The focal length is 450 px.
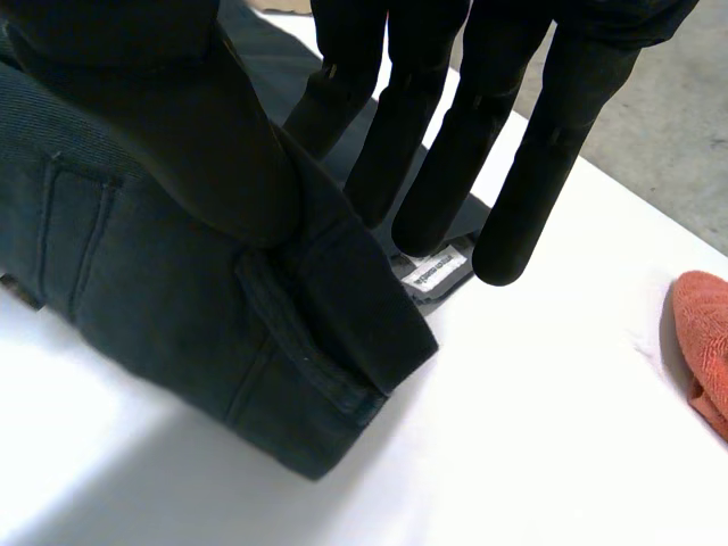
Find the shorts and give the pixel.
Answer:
(171, 297)

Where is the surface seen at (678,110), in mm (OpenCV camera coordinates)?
(419, -208, 584)

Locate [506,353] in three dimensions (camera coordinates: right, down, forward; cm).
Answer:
(9.0, 5.2, 27.5)

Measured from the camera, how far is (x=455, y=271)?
1.001 ft

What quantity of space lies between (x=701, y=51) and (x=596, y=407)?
0.524m

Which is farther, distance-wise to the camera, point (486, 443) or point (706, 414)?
point (706, 414)

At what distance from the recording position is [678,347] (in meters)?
0.364

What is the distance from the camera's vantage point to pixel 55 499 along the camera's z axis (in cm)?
14.3

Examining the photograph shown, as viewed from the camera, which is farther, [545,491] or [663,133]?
[663,133]

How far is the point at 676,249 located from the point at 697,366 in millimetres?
270

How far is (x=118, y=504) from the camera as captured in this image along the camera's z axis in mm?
148

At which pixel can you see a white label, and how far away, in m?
(437, 271), 0.297 m

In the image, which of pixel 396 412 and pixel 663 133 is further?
pixel 663 133

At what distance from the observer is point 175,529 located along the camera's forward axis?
0.489ft

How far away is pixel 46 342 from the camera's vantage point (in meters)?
0.171

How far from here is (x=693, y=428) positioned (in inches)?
11.77

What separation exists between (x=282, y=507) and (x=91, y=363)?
9.2 centimetres

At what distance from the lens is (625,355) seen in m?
0.322

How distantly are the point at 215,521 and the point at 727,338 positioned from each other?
33.8 centimetres
